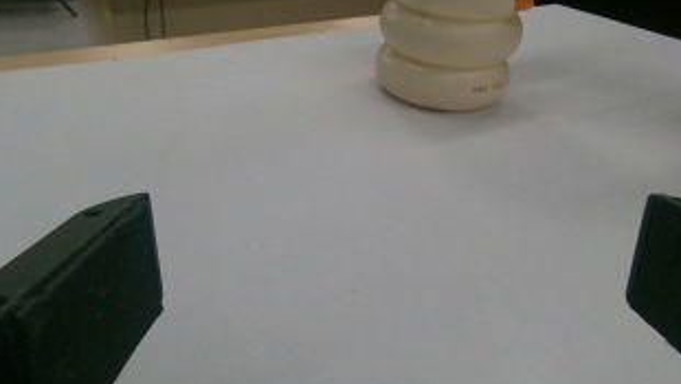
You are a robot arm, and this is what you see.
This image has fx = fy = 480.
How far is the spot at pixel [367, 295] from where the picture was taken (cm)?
19.6

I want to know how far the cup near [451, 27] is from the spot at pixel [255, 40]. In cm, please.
25.6

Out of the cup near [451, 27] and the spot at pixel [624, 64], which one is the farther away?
spot at pixel [624, 64]

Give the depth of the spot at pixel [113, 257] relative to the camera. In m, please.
0.075

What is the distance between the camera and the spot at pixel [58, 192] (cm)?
23.9

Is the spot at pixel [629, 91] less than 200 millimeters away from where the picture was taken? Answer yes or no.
No.

